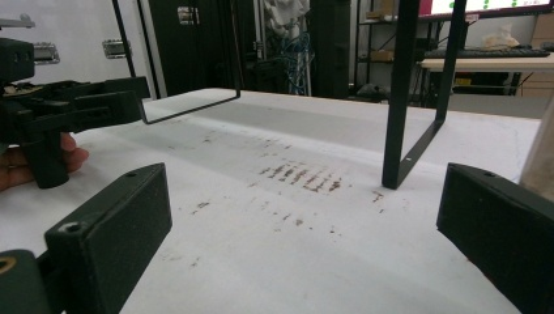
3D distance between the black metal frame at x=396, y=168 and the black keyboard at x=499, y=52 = 133.1 cm
